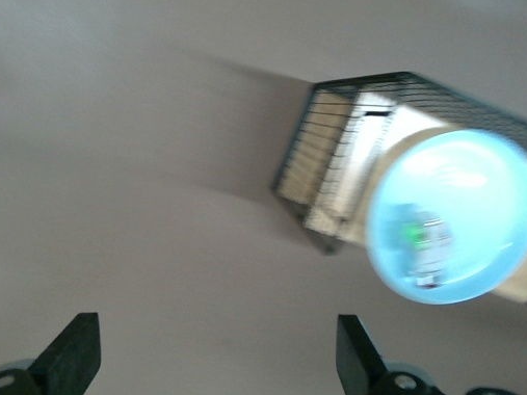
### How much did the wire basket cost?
Can't tell from the photo.

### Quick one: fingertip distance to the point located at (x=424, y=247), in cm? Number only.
30.3

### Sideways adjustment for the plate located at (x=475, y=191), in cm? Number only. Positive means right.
+25.6

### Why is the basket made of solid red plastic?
The basket isn't solid red plastic; it's a dark wire mesh.

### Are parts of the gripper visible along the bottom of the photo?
Yes, on both sides.

